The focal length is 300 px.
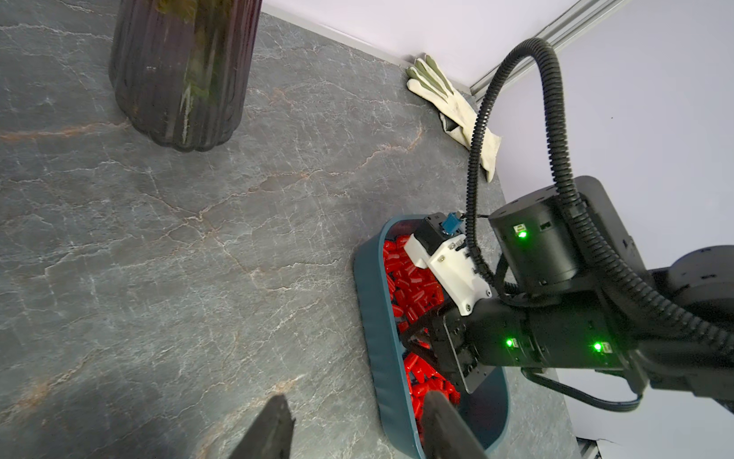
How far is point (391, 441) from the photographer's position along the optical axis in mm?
304

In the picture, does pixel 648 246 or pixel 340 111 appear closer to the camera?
pixel 340 111

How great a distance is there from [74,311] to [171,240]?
77mm

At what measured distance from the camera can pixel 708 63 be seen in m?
0.492

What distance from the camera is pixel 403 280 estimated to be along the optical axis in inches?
14.80

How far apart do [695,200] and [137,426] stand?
76.0 cm

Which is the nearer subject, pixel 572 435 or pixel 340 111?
pixel 340 111

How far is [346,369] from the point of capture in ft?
1.019

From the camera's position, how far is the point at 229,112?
0.834ft

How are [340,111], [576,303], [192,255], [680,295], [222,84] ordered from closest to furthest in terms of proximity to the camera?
[680,295] < [576,303] < [222,84] < [192,255] < [340,111]

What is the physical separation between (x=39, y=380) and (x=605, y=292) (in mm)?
353

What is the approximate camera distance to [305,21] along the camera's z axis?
425 millimetres

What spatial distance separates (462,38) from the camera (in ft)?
1.925

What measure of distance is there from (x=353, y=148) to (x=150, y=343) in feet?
0.997

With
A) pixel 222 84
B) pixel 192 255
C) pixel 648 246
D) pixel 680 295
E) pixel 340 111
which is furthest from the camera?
pixel 648 246

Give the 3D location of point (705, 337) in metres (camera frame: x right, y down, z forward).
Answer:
(0.154, 0.047, 0.145)

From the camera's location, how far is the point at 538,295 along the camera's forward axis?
21.2 centimetres

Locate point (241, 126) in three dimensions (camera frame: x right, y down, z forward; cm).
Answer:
(-13.4, -10.2, 31.7)

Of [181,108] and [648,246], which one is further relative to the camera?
[648,246]

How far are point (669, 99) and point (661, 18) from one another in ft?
0.407

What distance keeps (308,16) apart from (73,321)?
0.428 m

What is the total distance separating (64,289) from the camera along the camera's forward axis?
0.645 ft

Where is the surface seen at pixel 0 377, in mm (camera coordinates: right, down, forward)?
(-224, 84, 168)
